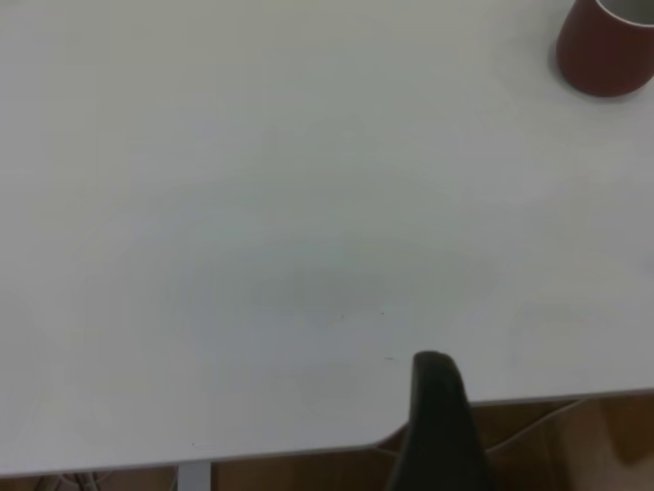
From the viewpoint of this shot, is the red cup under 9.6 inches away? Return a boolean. False
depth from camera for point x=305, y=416 17.7 inches
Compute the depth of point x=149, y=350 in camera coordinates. 18.5 inches
